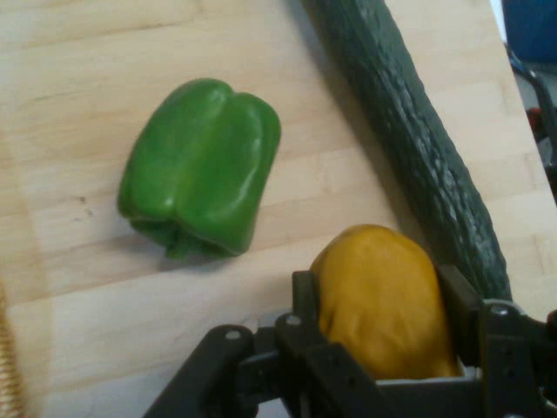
[INFO] Euclidean distance the yellow-orange bell pepper seen at (383, 297) to the green bell pepper seen at (202, 166): 11.0 cm
[INFO] width (the green bell pepper seen at (202, 166)): 6.2 cm
[INFO] the green bell pepper seen at (202, 166) overall length: 8.9 cm
[INFO] the cucumber seen at (409, 131) compared to the yellow-orange bell pepper seen at (383, 297), nearer: the yellow-orange bell pepper
[INFO] the green bell pepper seen at (202, 166) camera distance: 23.8 cm
